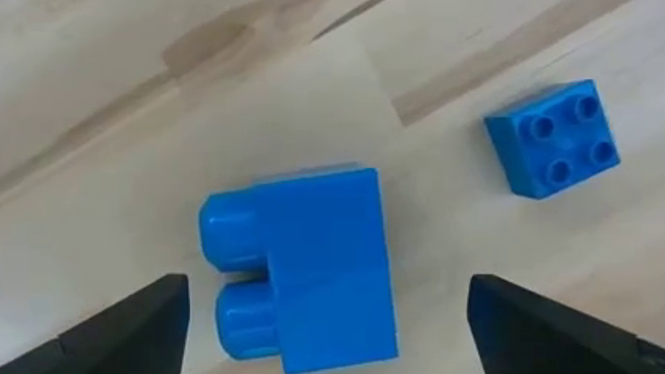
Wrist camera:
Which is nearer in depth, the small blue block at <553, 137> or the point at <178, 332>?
point at <178, 332>
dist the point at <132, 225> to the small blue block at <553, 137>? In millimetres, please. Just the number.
150
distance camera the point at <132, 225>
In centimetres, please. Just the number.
18.2
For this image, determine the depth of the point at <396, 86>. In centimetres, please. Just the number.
19.1
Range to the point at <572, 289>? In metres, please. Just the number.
0.211
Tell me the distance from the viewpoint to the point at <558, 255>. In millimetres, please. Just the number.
209
